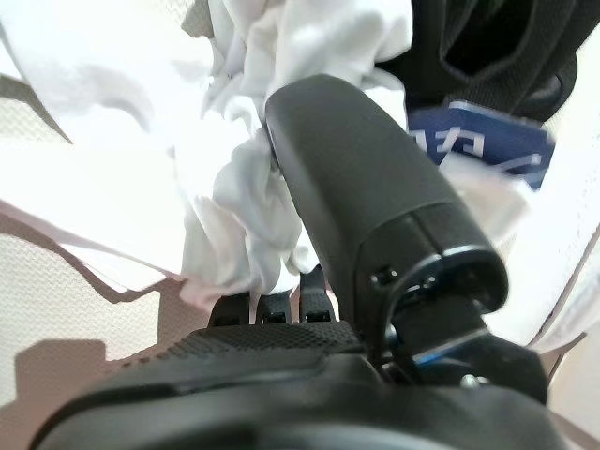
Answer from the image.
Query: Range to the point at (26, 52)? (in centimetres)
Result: 10.3 centimetres.
